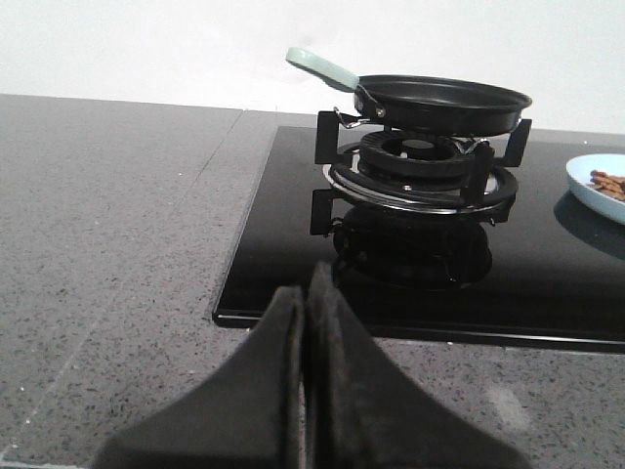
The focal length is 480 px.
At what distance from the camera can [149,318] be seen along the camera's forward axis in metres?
0.258

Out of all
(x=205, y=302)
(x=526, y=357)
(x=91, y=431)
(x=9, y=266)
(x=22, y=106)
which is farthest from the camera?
(x=22, y=106)

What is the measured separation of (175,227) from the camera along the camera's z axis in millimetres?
358

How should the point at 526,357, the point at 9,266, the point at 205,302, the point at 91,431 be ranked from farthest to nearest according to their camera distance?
1. the point at 9,266
2. the point at 205,302
3. the point at 526,357
4. the point at 91,431

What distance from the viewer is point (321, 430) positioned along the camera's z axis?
0.267 ft

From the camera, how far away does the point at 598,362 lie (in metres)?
0.247

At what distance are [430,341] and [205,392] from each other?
0.204 metres

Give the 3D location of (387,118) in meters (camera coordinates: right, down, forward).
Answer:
(0.060, -0.076, 0.388)

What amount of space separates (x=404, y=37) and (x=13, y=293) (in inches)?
22.87

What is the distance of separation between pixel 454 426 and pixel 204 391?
3.5 centimetres

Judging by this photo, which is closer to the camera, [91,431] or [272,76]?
[91,431]

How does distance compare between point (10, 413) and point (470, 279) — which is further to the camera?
point (470, 279)

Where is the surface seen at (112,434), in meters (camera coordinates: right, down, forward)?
(-0.079, 0.087, 0.191)

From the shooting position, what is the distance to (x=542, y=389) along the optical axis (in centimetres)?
22.8

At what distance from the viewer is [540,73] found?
69.6 cm

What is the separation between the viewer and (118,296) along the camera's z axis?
275 mm

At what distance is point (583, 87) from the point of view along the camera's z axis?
0.704 metres

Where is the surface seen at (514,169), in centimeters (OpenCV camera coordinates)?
(21.7, -4.7, 51.9)

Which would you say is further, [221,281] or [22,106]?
[22,106]

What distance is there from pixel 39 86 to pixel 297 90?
380mm

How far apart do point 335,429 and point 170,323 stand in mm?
203

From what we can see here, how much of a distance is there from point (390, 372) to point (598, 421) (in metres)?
0.184

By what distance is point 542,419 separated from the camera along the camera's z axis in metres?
0.211
